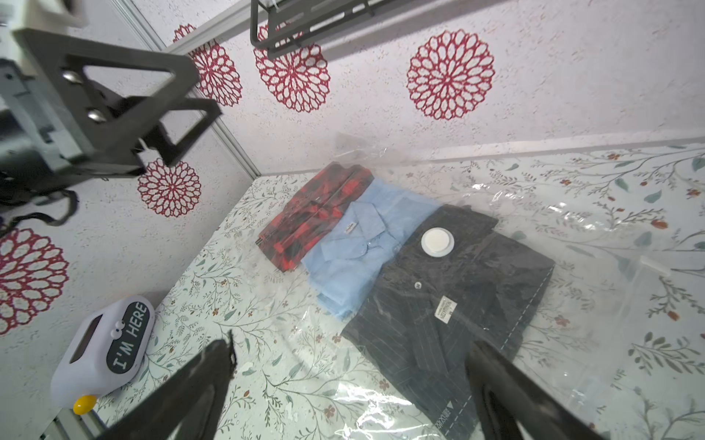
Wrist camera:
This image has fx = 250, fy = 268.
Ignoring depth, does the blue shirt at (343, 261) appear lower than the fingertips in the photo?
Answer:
no
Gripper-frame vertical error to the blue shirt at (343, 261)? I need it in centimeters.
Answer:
down: 21.6
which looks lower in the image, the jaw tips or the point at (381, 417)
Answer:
the point at (381, 417)
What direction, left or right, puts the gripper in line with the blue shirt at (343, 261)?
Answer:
left
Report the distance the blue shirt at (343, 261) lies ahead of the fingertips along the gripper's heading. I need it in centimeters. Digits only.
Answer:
34.9
